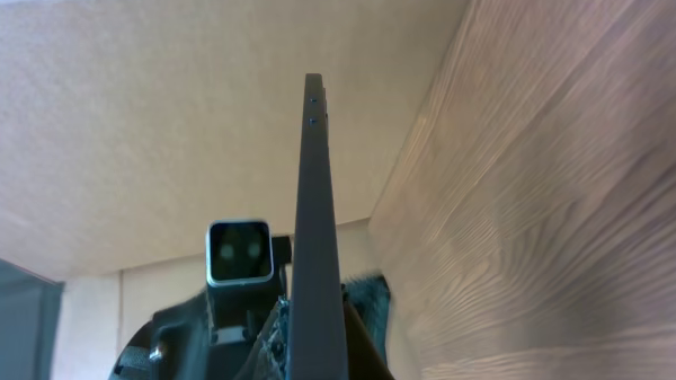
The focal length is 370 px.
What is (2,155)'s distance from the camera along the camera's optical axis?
1.363 feet

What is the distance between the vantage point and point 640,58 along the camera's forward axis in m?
0.276

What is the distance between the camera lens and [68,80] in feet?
1.190

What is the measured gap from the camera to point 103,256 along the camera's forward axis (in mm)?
703

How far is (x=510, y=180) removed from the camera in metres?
0.437

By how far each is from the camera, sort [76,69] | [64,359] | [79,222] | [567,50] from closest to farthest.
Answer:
[567,50] < [76,69] < [79,222] < [64,359]

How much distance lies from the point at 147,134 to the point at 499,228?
0.474 metres

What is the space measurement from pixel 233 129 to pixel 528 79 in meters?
0.373

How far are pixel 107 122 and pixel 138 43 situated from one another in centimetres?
12.3

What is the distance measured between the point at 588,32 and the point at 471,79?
161 mm

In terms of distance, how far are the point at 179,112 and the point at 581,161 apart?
1.469 ft

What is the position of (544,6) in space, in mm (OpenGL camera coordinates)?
(192, 171, -341)

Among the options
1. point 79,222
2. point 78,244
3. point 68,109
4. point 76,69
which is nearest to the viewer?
point 76,69

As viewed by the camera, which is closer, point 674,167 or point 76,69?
point 674,167

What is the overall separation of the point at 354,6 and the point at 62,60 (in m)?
0.300

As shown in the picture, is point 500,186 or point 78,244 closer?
point 500,186

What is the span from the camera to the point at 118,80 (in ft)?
1.259

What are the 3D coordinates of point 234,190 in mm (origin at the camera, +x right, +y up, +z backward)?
(-187, 0, -657)

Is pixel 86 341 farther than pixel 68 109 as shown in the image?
Yes

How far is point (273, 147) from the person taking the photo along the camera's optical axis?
0.582 m

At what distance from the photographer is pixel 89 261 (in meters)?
0.704

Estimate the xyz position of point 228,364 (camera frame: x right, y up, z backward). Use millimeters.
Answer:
(-60, -94, -196)

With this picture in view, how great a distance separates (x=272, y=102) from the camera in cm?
49.2
